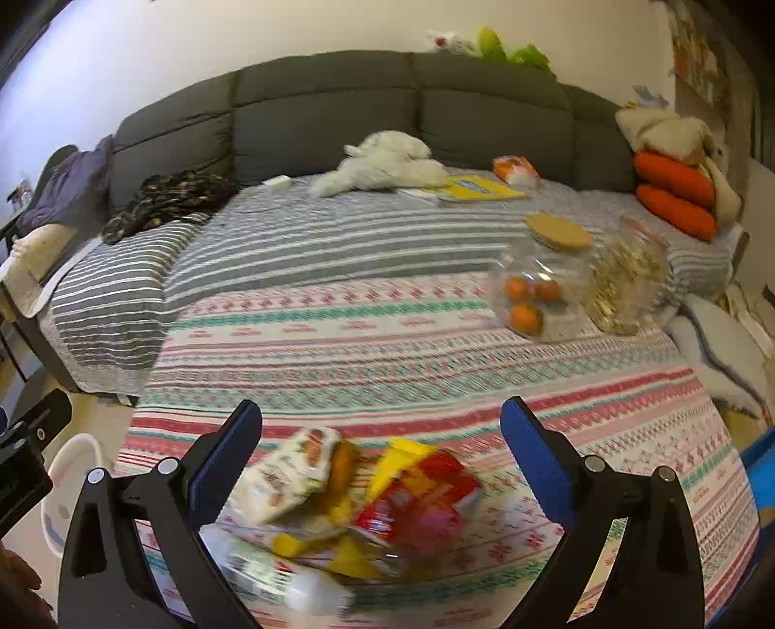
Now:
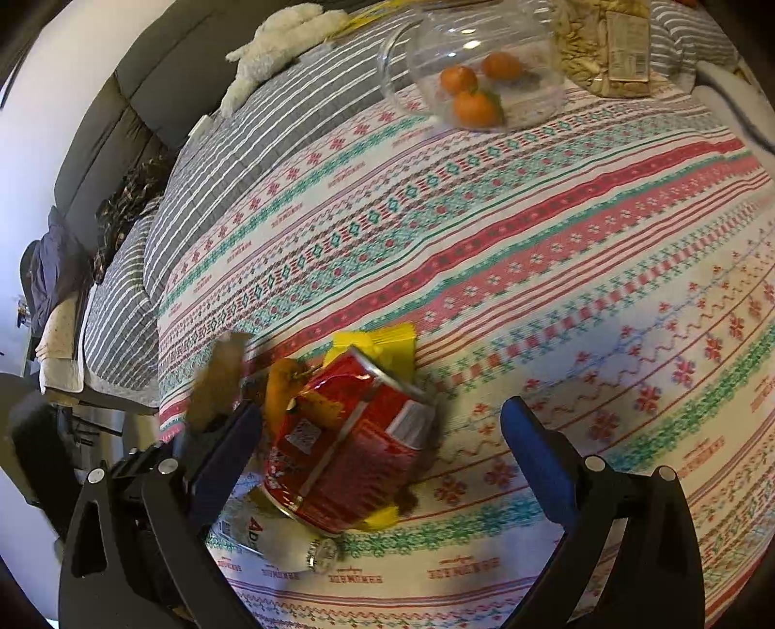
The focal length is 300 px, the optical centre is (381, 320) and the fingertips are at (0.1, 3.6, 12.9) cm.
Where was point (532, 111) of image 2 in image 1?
[556, 331]
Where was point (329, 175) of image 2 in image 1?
[404, 315]
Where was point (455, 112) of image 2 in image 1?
[511, 315]
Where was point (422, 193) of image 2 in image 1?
[475, 365]
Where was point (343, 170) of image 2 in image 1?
[417, 318]
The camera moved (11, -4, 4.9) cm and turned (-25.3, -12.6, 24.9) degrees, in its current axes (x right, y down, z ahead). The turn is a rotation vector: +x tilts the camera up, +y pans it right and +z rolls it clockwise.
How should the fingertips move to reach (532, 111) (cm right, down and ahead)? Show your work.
Same point in image 1: (556, 331)
Lens distortion: large, but it has little effect on this depth
With the camera's turn undone = (556, 331) rotated by (25.3, 12.6, -24.9) degrees = (649, 56)
Parallax in x = 649 − 532 = 117 px
Pixels from centre = 649 − 381 = 268 px
Depth = (focal length × move right − pixels from centre × move ahead) ÷ parallax = (300 × 11 − 268 × 4.9) ÷ 117 = (3300 − 1313.2) ÷ 117 = 1986.8 ÷ 117 = 17.0 cm
Right of the camera ≈ 11.9 cm
Down from the camera ≈ -16.6 cm
Offset = (right, down, depth) − fingertips = (11.9, -16.6, 17.0) − (0.1, 3.6, 12.9) = (11.8, -20.2, 4.1) cm
Between the fingers? no
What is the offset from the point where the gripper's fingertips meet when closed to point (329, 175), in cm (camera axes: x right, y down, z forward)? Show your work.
Same point in image 1: (404, 315)
Lens distortion: small
With the camera's turn undone = (404, 315) rotated by (25.3, 12.6, -24.9) degrees = (442, 145)
Parallax in x = 442 − 329 = 113 px
Pixels from centre = 442 − 381 = 61 px
Depth = (focal length × move right − pixels from centre × move ahead) ÷ parallax = (300 × 11 − 61 × 4.9) ÷ 113 = (3300 − 298.9) ÷ 113 = 3001.1 ÷ 113 = 26.6 cm
Right of the camera ≈ -5.1 cm
Down from the camera ≈ -14.3 cm
Offset = (right, down, depth) − fingertips = (-5.1, -14.3, 26.6) − (0.1, 3.6, 12.9) = (-5.2, -17.9, 13.7) cm
Between the fingers? no
